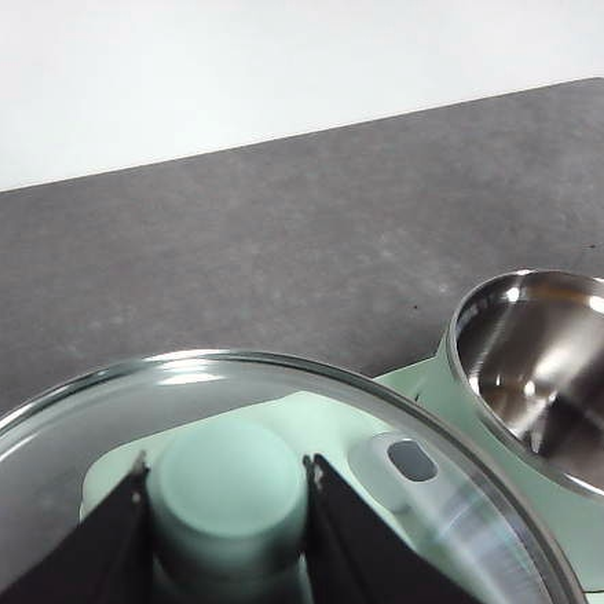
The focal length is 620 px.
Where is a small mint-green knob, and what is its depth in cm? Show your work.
Pixel: (226, 484)
Endpoints: (220, 418), (236, 583)
Apparent size = sqrt((236 - 220)^2 + (583 - 418)^2) = 166 px
Physical size ≈ 3.0 cm
Depth = focal length * physical size / apparent size = 620 * 3.0 / 166 = 11.2 cm
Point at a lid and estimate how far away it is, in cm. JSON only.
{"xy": [13, 494], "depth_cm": 16.2}
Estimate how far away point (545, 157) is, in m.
0.733
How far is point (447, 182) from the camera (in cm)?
68.4
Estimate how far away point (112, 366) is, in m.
0.186
